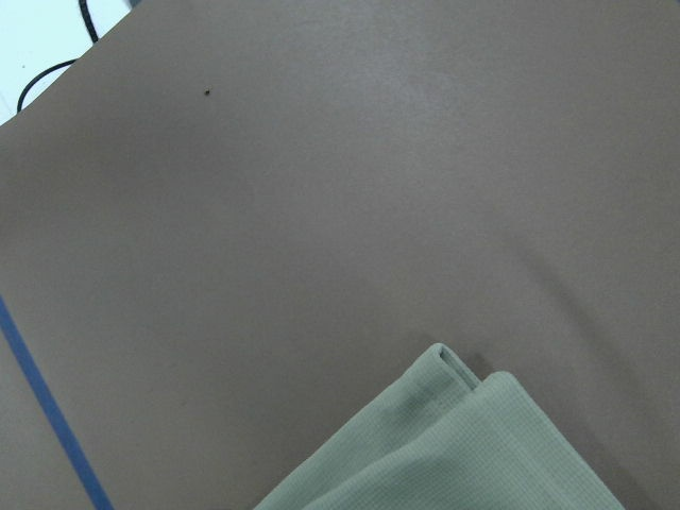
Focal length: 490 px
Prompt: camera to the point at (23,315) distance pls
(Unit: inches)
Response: 11.7in

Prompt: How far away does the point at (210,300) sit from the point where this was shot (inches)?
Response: 10.7in

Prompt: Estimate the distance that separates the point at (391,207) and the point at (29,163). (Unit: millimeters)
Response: 231mm

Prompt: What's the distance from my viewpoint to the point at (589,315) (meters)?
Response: 0.229m

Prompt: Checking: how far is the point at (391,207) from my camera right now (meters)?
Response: 0.255m

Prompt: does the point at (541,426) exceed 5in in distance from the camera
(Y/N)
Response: Y

